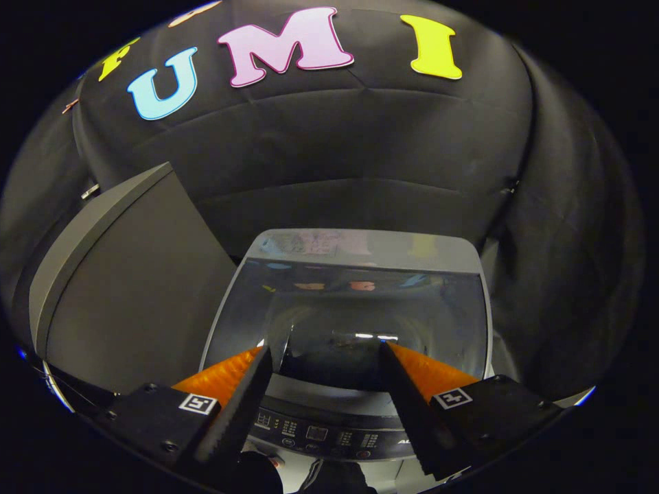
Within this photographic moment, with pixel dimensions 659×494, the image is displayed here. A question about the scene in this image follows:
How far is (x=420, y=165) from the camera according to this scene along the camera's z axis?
0.611 metres

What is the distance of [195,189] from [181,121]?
0.323 metres

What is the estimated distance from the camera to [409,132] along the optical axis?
0.536 m

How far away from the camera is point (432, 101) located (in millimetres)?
444

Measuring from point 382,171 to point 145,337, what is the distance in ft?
2.371

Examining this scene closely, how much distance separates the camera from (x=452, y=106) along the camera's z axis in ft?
1.437

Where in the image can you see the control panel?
[326, 433]

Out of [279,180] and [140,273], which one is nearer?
[140,273]

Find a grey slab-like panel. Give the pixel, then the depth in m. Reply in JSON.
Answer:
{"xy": [133, 288], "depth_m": 0.183}

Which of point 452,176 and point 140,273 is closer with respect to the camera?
point 140,273

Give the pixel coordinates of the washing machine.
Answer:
(347, 322)

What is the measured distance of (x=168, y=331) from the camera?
22.5 centimetres

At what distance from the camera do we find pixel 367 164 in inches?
25.02

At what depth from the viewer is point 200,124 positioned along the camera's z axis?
536mm

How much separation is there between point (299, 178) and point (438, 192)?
1.531 feet

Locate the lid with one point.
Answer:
[354,275]

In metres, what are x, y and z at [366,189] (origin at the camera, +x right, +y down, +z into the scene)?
(0.120, -0.217, 0.706)

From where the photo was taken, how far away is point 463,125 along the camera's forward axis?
1.567 feet

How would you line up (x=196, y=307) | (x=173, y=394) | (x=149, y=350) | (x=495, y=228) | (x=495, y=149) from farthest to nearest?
(x=495, y=228) > (x=495, y=149) > (x=196, y=307) > (x=149, y=350) > (x=173, y=394)

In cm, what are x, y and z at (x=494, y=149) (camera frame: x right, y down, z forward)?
(53.0, -36.5, 50.8)

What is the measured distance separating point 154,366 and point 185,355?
0.060 metres
